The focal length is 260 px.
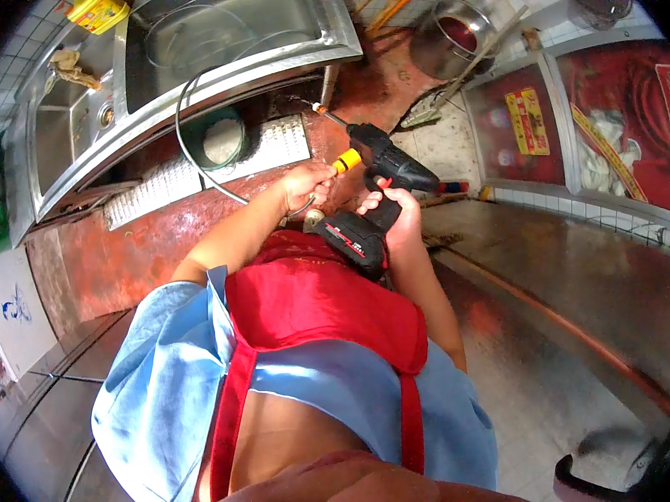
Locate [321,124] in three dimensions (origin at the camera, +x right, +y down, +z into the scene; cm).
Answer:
(-6.7, -61.3, 113.8)

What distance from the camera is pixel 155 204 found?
3.822ft

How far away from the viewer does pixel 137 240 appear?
1144 mm

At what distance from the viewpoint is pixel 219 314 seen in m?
0.194

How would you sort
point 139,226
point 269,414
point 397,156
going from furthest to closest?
point 139,226 > point 397,156 > point 269,414

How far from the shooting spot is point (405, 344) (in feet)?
0.747

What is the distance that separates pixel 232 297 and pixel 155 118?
51.3cm

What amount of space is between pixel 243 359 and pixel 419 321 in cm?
19.7

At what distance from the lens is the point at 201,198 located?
1.194m

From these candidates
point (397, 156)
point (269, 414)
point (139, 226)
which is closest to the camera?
point (269, 414)

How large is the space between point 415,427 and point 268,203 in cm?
36.5

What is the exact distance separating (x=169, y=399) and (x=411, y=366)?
20.2 cm

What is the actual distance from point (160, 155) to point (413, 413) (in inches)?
59.61

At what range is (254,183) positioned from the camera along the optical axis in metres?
1.192

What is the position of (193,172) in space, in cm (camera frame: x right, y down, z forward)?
(-73.3, -41.1, 114.9)

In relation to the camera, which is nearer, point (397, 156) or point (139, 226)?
point (397, 156)

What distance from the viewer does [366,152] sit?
449 millimetres

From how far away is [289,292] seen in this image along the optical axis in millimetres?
242

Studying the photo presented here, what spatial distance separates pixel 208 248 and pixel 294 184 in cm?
18.1

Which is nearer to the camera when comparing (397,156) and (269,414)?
(269,414)

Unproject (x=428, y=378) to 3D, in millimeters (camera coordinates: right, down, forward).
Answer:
(87, 118, 206)

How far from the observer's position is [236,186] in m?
1.179
